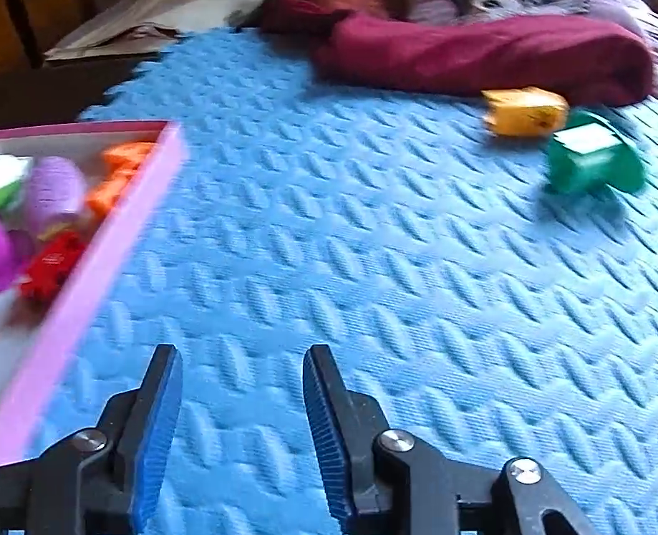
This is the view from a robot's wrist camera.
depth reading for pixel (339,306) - 20.3 centimetres
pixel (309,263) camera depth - 21.9 centimetres
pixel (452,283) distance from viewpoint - 21.1 centimetres
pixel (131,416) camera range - 8.2 centimetres
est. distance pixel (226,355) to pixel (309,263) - 6.3 centimetres
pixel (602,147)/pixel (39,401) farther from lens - pixel (602,147)
